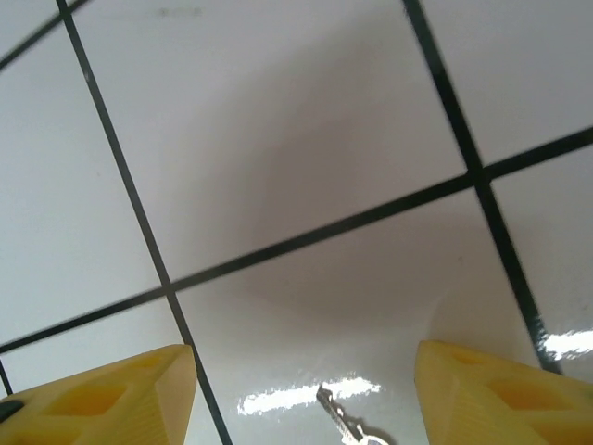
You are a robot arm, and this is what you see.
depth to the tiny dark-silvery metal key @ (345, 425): 0.108 meters
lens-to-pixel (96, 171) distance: 0.127 meters
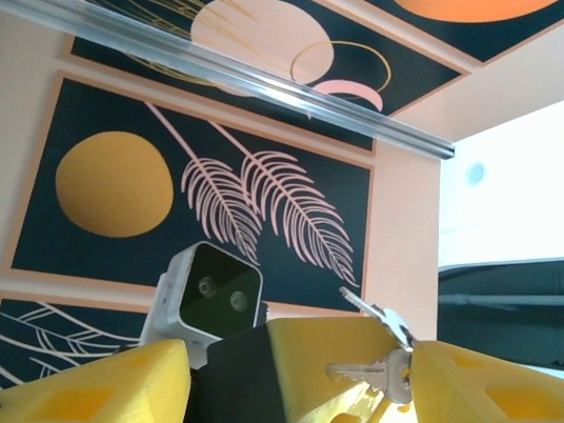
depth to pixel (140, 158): 0.705 meters
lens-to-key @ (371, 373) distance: 0.109 meters
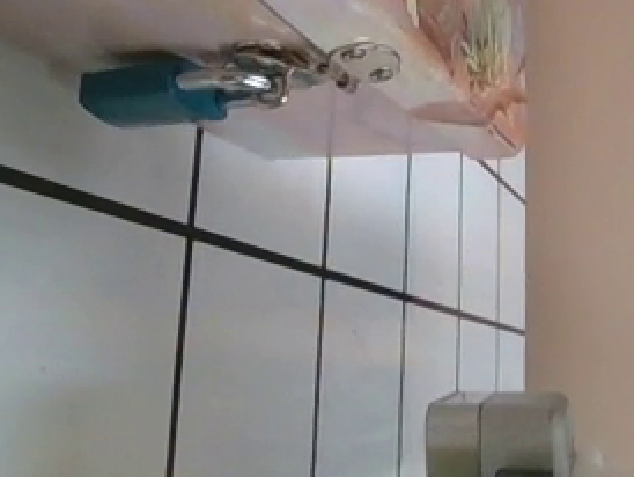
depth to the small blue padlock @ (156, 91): 0.192 meters
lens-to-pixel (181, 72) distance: 0.190 meters
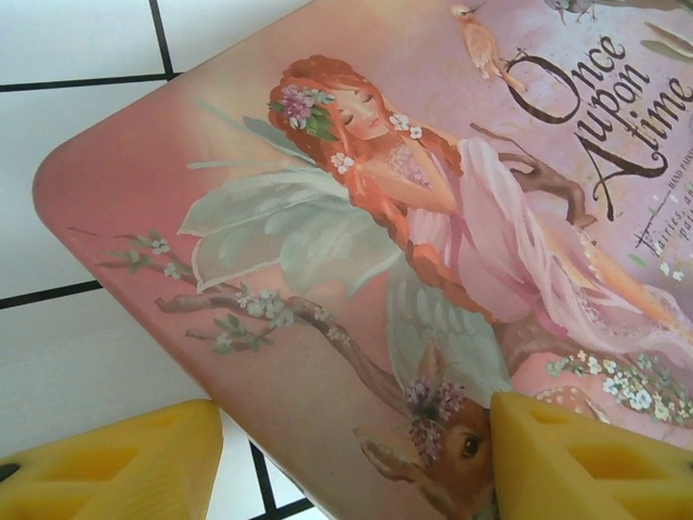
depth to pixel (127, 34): 0.206 meters
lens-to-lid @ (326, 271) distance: 0.096 meters
